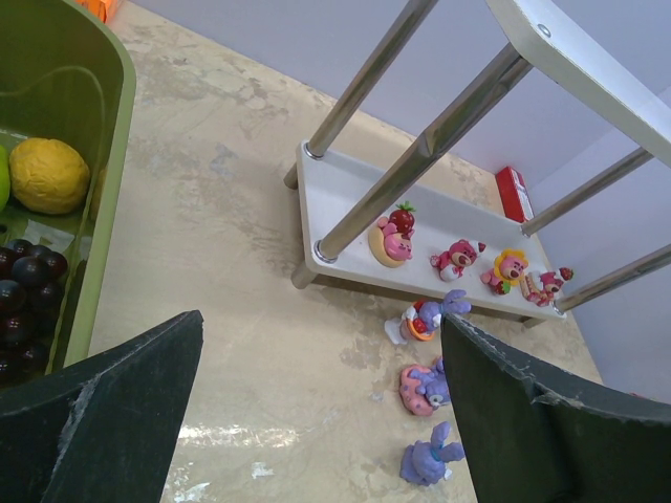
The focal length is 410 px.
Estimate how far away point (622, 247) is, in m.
0.853
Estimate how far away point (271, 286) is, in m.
0.472
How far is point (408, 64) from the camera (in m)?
0.740
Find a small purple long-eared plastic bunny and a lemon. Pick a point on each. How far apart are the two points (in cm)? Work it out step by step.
Small purple long-eared plastic bunny: at (423, 465), depth ~ 41.2 cm
Lemon: at (49, 175), depth ~ 31.9 cm
Offset across the image ~ 41.8 cm
Depth offset = 41.2 - 31.9 = 9.3 cm
Straight-line distance = sqrt(offset across the image**2 + depth offset**2) = sqrt(41.8**2 + 9.3**2) = 42.8 cm
